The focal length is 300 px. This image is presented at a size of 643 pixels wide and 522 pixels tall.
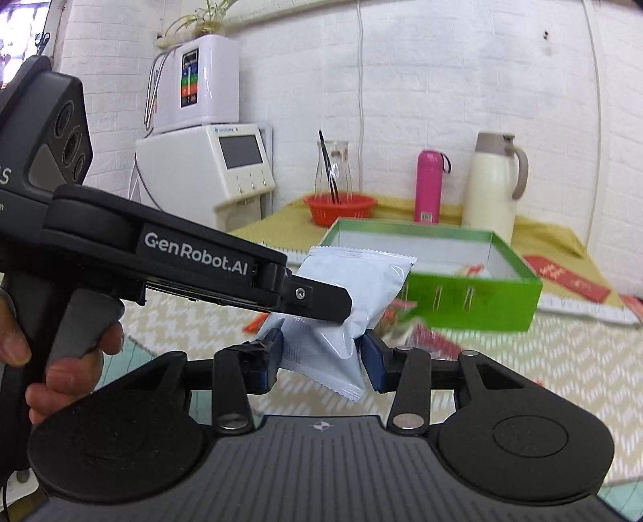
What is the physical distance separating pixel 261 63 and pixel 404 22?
0.471 metres

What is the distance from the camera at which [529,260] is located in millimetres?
515

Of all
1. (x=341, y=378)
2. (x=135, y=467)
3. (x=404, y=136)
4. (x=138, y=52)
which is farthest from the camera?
(x=138, y=52)

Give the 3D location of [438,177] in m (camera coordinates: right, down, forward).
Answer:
(0.276, -0.200, 0.660)

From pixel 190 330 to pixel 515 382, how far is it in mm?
335

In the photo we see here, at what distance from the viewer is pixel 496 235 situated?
443mm

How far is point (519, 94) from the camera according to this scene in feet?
1.778

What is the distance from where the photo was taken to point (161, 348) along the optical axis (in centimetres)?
28.9

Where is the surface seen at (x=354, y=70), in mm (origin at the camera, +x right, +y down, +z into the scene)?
(88, -530, 709)

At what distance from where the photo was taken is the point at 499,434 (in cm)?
4.6

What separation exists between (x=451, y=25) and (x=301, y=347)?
84.7 centimetres

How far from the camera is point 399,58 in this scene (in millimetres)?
646

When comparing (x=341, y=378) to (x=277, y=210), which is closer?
(x=341, y=378)

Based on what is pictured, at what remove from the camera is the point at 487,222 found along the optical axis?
59.2cm

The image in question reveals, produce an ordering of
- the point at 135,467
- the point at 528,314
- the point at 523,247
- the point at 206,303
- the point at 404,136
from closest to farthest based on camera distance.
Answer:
the point at 135,467 < the point at 528,314 < the point at 206,303 < the point at 523,247 < the point at 404,136

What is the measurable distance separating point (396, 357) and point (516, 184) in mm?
639

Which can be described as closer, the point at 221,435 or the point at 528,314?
the point at 221,435

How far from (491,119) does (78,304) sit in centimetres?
82.1

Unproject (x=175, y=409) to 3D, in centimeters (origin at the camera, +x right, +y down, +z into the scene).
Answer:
(-3.3, 3.3, 5.5)

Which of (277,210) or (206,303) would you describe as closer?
(206,303)

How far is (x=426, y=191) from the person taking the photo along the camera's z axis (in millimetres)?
677

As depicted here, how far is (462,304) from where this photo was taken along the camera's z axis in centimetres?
30.5

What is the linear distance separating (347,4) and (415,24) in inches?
8.51
